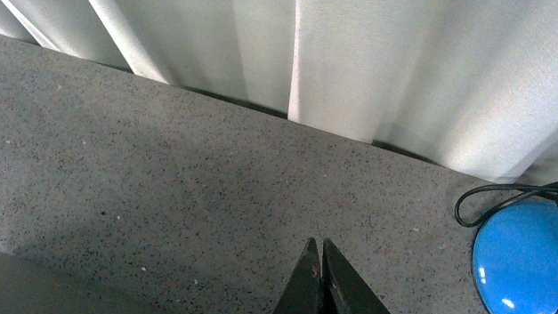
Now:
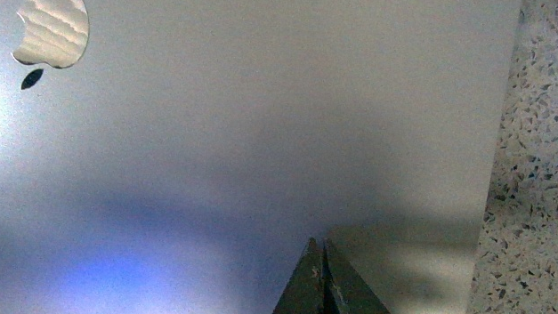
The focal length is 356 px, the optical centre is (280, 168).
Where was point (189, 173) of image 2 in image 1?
out of view
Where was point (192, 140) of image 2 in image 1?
out of view
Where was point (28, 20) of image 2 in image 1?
out of view
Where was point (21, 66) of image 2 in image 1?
out of view
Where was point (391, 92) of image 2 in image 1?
out of view
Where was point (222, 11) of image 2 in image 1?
out of view
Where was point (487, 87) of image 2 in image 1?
out of view
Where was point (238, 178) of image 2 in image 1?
out of view
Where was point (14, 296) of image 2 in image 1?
out of view
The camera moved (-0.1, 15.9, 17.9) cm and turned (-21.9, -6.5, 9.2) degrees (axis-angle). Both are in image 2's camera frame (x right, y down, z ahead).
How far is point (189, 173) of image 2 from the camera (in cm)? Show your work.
In image 1: out of view, so can't triangulate
Depth ≈ 11.2 cm
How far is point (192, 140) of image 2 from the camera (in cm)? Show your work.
In image 1: out of view, so can't triangulate
Depth ≈ 11.3 cm
